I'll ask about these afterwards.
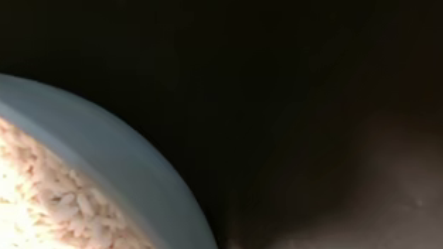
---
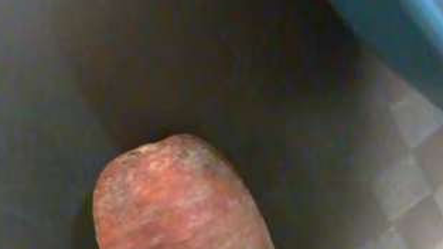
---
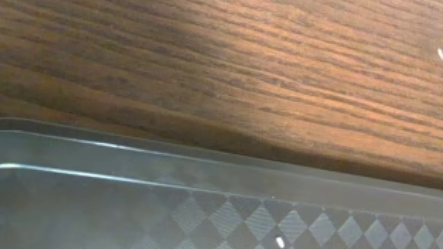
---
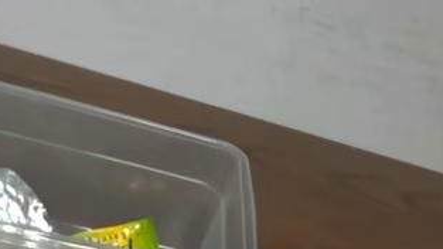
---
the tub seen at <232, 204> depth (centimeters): 27.8
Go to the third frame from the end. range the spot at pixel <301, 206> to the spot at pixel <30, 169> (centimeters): 5.6
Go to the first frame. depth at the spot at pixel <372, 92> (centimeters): 9.4
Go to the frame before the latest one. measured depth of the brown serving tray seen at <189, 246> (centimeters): 19.4
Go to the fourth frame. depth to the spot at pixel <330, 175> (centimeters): 53.5
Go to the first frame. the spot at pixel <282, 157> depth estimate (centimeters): 10.0
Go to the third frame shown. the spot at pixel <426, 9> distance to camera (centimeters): 29.1
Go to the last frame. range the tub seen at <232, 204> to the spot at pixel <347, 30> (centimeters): 36.4
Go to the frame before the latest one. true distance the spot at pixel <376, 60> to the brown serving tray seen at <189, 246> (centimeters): 15.2
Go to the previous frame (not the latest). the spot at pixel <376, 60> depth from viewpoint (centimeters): 26.4
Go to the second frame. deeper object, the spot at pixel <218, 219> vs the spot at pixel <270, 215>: spot at pixel <270, 215>
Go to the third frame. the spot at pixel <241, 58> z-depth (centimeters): 22.5
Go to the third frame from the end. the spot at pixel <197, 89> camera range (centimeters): 9.2
